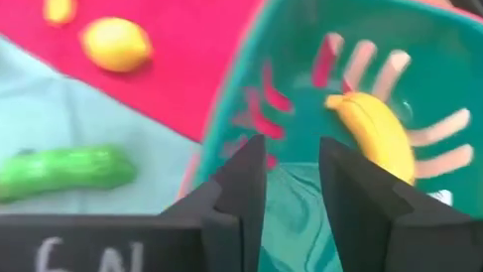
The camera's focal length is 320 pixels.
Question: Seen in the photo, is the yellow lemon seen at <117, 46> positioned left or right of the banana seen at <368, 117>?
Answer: Left

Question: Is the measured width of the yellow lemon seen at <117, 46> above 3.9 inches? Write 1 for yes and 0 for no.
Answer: 0

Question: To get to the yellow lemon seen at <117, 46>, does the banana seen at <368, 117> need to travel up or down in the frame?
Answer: Up

